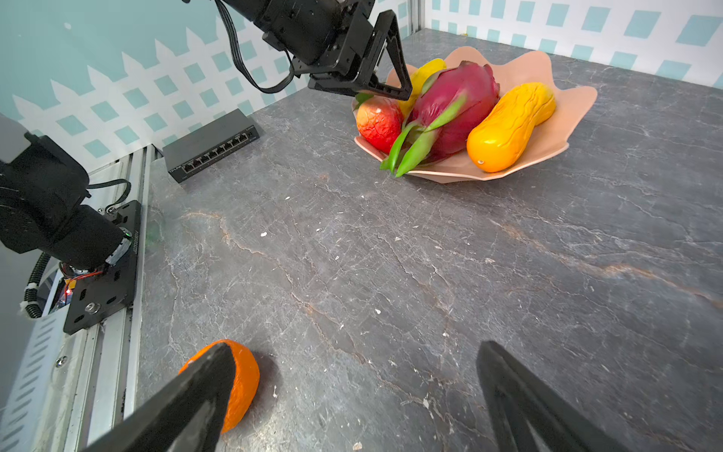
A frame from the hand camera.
If the photo is rotated 90 degrees clockwise, which ends up farther left: the glossy round orange plastic fruit near column 244, row 388 or the yellow fruit near column 498, row 138?
Answer: the glossy round orange plastic fruit
If the image's left-right axis were kept as is, which side of the glossy round orange plastic fruit near column 244, row 388 would the dragon fruit near column 458, row 99 be on: left or right?
Answer: right
If the image were rotated 90 degrees clockwise, would the glossy round orange plastic fruit near column 244, row 388 be below or above the dragon fruit near column 458, row 99?
Answer: above
If you swept your eyes up from the bottom edge of the picture, which of the glossy round orange plastic fruit near column 244, row 388 or the yellow fruit near column 498, row 138 would you come to first?
Answer: the glossy round orange plastic fruit
